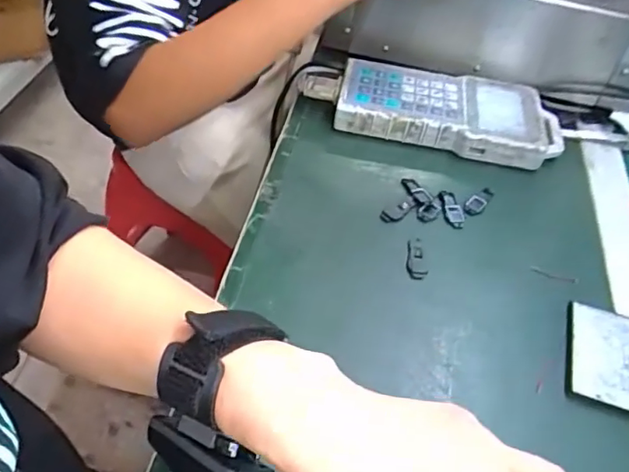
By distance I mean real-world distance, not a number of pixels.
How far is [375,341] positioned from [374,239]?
95mm

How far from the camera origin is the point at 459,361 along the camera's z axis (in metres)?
0.399

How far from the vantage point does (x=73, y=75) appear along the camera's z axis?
77.5cm

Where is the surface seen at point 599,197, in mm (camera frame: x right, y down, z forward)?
(267, -36, 528)

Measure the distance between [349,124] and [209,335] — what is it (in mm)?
332

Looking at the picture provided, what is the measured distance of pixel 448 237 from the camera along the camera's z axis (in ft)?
1.550

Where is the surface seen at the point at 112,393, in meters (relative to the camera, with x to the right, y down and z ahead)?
(-0.384, 0.300, 1.073)

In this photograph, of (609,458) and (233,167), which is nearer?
(609,458)

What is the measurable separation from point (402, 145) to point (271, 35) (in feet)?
0.522

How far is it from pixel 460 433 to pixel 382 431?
38 millimetres

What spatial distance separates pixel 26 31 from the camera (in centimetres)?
123.9

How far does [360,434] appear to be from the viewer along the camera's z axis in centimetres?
24.6

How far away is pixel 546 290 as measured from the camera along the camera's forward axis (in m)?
0.444

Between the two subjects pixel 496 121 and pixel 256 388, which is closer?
pixel 256 388

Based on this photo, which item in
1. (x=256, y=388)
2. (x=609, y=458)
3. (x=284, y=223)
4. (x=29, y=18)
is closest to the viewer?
(x=256, y=388)

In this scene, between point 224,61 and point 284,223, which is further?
point 224,61

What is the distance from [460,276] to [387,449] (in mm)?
230

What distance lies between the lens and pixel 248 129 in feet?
2.516

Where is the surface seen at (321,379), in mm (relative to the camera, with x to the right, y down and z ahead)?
(3, 66, 261)

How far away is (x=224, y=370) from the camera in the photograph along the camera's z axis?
9.97 inches

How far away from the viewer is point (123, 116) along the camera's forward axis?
0.564m

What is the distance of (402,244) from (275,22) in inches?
8.93

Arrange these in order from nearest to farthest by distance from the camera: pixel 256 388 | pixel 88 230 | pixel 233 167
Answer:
1. pixel 256 388
2. pixel 88 230
3. pixel 233 167
